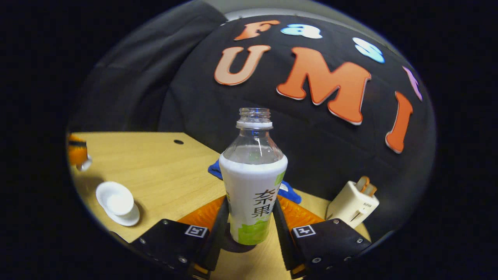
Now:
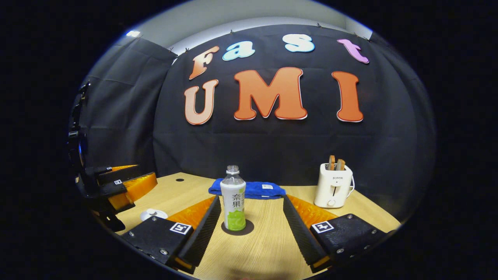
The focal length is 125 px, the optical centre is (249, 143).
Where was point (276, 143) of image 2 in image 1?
[314, 138]
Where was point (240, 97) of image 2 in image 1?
[292, 71]
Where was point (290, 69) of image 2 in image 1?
[358, 67]
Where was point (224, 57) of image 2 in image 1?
[283, 31]
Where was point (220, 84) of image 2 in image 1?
[271, 51]
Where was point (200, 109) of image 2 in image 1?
[236, 70]
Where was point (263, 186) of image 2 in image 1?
hidden
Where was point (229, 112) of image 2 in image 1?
[271, 82]
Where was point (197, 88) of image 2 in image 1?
[240, 48]
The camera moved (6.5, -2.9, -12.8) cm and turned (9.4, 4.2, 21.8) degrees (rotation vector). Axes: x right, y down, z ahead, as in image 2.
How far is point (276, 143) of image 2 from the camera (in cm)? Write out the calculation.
In image 1: (314, 138)
Lens distortion: too large to triangulate
Depth by eye ≈ 52.9 cm
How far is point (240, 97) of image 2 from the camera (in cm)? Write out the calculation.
In image 1: (292, 71)
Lens distortion: too large to triangulate
Depth by eye ≈ 56.5 cm
